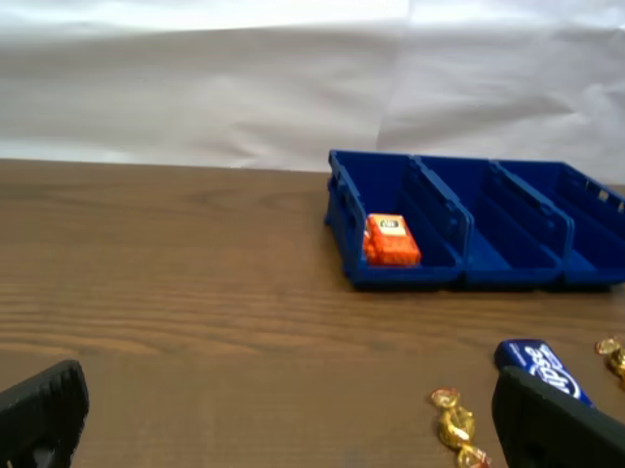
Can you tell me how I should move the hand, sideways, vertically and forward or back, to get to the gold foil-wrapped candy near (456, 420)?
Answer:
Right: 10.7 cm, down: 15.9 cm and forward: 12.9 cm
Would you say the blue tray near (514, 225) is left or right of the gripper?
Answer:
Right
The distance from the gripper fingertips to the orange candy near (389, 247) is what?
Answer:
Approximately 30.5 cm
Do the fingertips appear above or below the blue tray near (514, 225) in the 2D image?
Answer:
Below
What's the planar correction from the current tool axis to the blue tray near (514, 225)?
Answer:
Right: 22.5 cm and down: 11.6 cm
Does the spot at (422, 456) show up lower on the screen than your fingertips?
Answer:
Yes
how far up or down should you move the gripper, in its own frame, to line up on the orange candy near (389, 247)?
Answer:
Down: 10.8 cm
